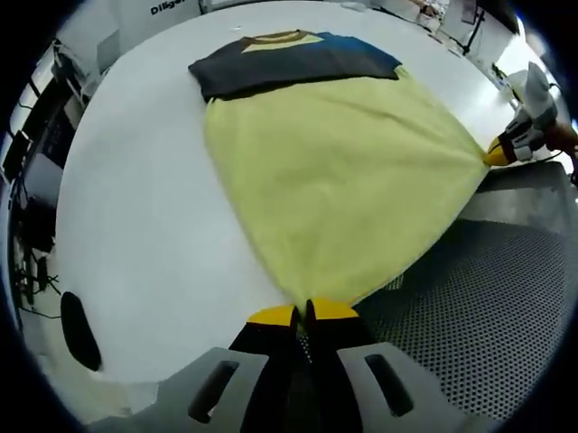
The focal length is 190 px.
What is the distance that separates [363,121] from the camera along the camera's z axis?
17.1 centimetres

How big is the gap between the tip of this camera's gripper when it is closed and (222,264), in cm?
5.0

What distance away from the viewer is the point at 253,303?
0.12 m

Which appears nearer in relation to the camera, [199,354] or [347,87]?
[199,354]

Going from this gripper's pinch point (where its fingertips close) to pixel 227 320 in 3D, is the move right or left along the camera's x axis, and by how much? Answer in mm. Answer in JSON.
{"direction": "left", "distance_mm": 44}

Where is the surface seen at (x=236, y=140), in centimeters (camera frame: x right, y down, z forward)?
(-5.0, -6.7, 15.5)

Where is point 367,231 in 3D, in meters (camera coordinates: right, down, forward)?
(0.054, 0.011, 0.133)

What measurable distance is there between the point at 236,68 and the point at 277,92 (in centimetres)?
8.8

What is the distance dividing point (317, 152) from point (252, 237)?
0.283ft

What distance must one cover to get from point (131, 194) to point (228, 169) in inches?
4.36

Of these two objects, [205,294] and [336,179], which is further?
[336,179]

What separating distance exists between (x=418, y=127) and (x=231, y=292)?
257mm

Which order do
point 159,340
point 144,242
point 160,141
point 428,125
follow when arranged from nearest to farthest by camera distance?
1. point 159,340
2. point 144,242
3. point 160,141
4. point 428,125

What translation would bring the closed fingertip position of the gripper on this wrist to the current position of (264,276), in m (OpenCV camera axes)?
(-0.017, -0.010, 0.001)

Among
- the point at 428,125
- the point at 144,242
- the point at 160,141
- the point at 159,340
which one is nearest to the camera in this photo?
the point at 159,340

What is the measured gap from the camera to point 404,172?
0.15 m

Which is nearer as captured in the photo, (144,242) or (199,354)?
(199,354)

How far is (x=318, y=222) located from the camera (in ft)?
0.44

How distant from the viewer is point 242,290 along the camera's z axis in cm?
12.2

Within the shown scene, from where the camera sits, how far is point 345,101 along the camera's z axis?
0.583 feet

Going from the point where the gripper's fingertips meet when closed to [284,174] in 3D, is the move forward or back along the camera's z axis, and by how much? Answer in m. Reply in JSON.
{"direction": "forward", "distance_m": 0.020}

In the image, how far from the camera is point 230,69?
19.0 cm

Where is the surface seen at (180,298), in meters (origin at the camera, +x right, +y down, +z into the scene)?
(-0.085, 0.062, 0.117)

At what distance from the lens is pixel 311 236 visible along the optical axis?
13.0cm

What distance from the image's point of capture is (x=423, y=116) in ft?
0.61

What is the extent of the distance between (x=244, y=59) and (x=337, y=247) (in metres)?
0.28

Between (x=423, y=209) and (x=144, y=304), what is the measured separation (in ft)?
0.83
